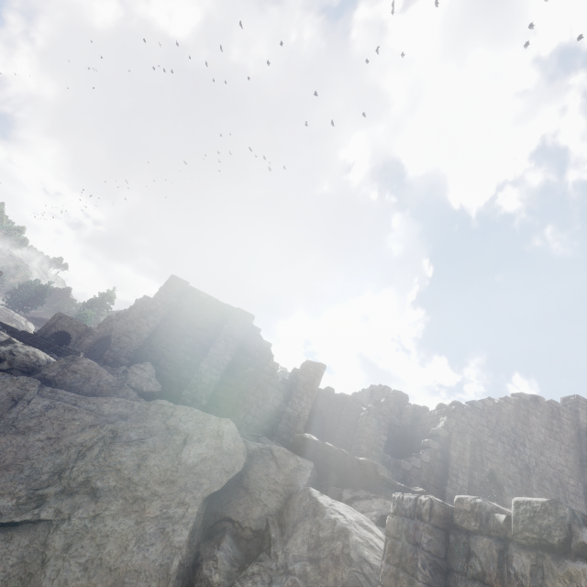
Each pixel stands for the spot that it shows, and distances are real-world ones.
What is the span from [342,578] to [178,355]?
42.8 feet

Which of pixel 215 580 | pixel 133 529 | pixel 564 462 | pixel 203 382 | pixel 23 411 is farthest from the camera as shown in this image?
pixel 564 462

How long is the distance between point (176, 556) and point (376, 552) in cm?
513

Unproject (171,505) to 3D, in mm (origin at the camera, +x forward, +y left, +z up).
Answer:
(8648, 3608, -6257)

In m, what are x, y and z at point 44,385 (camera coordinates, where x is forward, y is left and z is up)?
(11.64, 9.88, -3.66)

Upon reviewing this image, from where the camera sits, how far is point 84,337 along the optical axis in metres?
31.6

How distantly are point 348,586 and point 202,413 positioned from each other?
740 cm

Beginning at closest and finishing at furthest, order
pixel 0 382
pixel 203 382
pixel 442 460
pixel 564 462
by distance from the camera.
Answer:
pixel 0 382 < pixel 203 382 < pixel 442 460 < pixel 564 462

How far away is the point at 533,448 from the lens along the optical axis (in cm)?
1917

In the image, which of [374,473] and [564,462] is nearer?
[374,473]

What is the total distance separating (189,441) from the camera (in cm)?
1052

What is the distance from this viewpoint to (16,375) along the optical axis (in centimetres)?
1242

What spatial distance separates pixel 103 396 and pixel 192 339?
5543 mm

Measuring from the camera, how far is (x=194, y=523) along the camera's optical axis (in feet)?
27.7

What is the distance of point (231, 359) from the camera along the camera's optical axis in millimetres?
17188

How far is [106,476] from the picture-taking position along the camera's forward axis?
903cm

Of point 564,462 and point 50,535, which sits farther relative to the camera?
point 564,462

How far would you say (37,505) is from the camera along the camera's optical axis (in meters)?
8.13

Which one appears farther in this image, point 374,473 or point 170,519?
point 374,473

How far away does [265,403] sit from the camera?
652 inches

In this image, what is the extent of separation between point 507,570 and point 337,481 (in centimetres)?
1065

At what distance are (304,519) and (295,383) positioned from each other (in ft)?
29.3

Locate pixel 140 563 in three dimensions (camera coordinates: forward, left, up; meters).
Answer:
(7.41, 3.86, -6.82)
